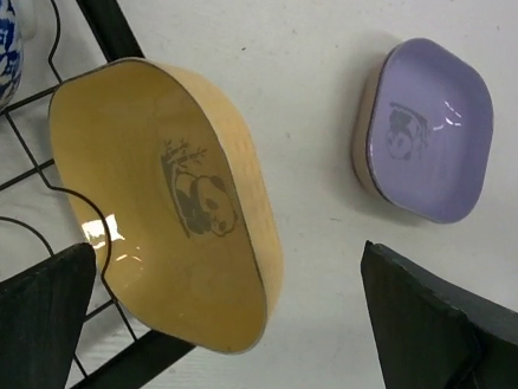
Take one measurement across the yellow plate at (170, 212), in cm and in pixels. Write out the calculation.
True span ≈ 14.2 cm
Edge pixels: (116, 60), (235, 353)
Span in the image = √((235 - 116)² + (353 - 60)²) = 316 px
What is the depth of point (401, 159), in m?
0.419
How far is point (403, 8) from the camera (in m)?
0.431
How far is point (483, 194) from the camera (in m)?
0.489
